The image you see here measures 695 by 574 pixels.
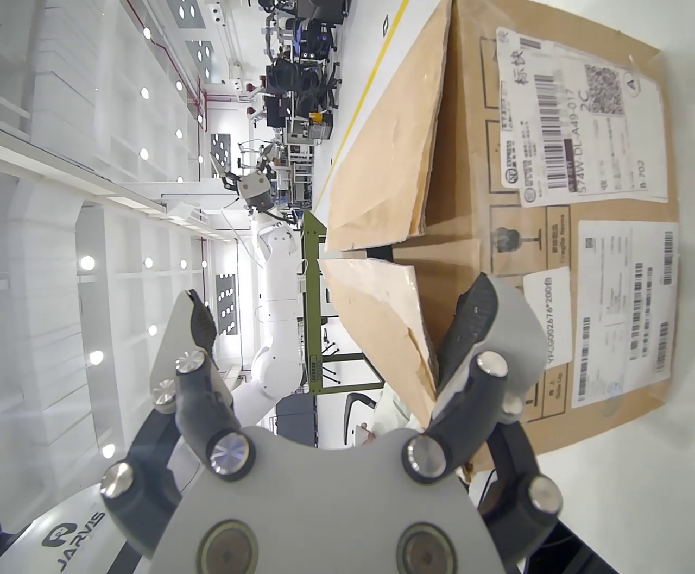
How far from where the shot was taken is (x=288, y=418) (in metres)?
5.950

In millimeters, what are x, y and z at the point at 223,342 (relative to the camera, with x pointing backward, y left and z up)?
(-7032, 3130, -1785)

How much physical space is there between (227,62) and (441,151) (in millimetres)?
7767

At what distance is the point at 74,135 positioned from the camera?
11.426ft

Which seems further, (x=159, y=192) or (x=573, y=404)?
(x=159, y=192)

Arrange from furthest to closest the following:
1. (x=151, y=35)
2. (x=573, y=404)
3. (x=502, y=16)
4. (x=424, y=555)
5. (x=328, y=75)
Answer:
(x=151, y=35) → (x=328, y=75) → (x=573, y=404) → (x=502, y=16) → (x=424, y=555)

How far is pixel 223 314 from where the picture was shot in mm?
7038

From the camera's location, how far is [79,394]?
4126mm

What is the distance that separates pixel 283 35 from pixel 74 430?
7.310m

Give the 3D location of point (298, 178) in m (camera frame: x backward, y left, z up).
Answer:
(-6.145, 0.947, 2.361)

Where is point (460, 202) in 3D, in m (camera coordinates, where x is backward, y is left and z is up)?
(-0.122, -0.059, 0.036)

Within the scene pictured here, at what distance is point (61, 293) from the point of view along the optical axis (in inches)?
151.09

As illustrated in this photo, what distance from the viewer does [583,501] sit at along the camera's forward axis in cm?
19.6

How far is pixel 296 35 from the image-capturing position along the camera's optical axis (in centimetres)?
356.6

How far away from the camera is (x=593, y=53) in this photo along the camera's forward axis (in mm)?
111

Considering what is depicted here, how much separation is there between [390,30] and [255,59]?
16.786ft

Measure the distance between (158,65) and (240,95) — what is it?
1.759m

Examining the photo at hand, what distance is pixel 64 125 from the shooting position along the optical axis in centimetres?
330.1

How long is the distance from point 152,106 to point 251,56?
237.0 centimetres

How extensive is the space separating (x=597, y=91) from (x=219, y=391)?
217 millimetres

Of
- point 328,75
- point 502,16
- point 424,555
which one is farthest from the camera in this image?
point 328,75

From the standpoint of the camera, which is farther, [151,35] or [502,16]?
[151,35]

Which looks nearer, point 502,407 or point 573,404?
point 502,407
